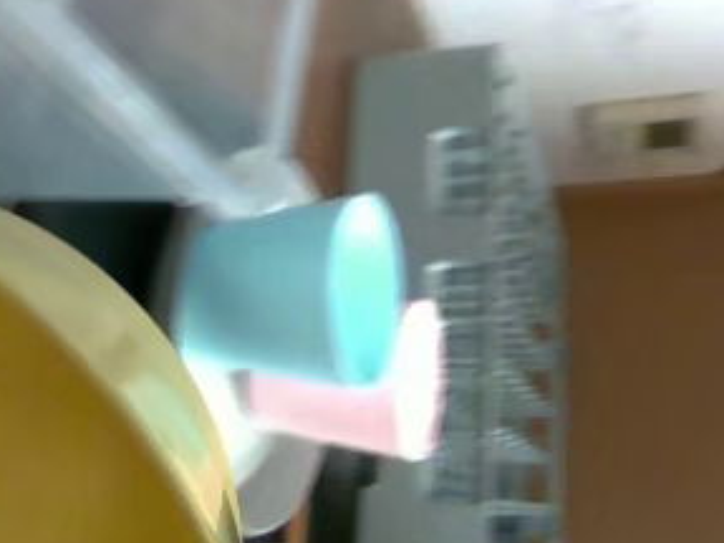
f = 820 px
> How far should the jaws open to grab the blue cup @ [291, 284]? I need it in cm.
6.2 cm.
> Is the pink cup @ [377, 420] or the blue cup @ [291, 284] the nearer one?
The blue cup.
> How far off is the blue cup @ [291, 284] from the pink cup @ [377, 420]? I need it in cm.
10.6 cm.
